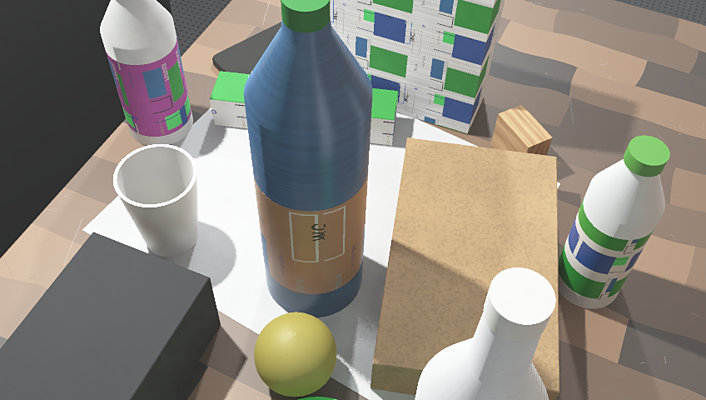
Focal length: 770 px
**Question:** Can you tell me whether the spot at (365, 260) or the ball seen at (295, 354) is closer to the camera?
**Answer:** The ball seen at (295, 354).

**Question:** Can you tell me whether the cup seen at (156, 185) or the bottle seen at (310, 161) is closer to the camera?
**Answer:** The bottle.

**Question:** Can you tell me whether the spot at (392, 342) or the spot at (497, 155) is closer to the camera?
**Answer:** The spot at (392, 342).

**Question:** Can you tell me whether the box seen at (460, 252) or the spot at (22, 145) is closer to the camera?
**Answer:** The box seen at (460, 252).

**Question:** Can you tell me whether the spot at (546, 197) or the spot at (11, 352) is closer to the camera?
**Answer:** The spot at (11, 352).

